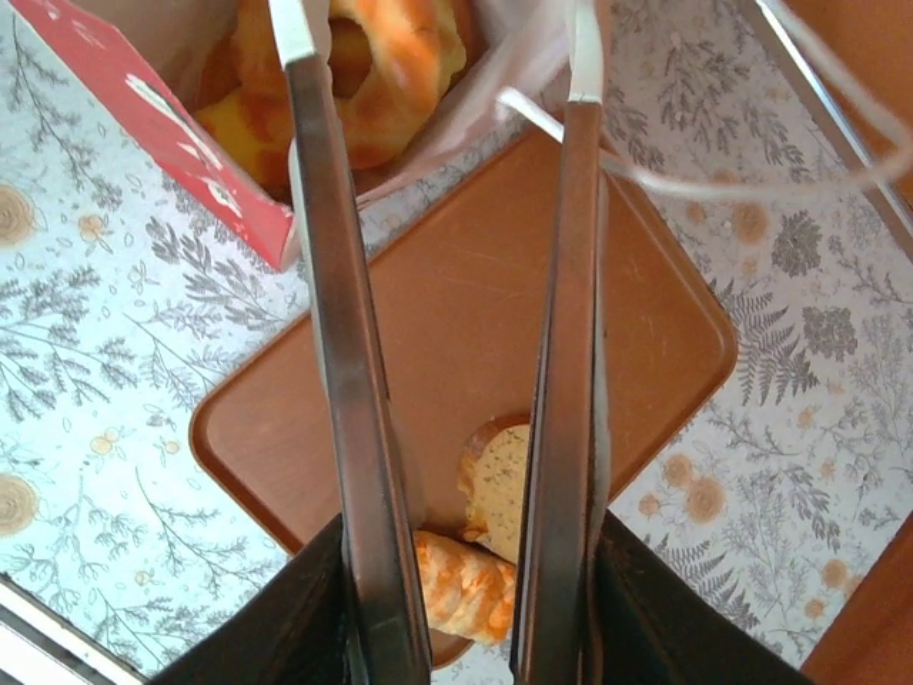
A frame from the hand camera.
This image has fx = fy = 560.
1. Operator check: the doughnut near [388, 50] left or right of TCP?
Left
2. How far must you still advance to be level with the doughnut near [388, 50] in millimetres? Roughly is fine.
213 millimeters
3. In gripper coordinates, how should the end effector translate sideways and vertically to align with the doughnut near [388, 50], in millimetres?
35 millimeters to the left, then 79 millimeters up
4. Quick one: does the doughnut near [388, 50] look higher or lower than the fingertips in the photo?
Higher
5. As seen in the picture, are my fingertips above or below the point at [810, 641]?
Above
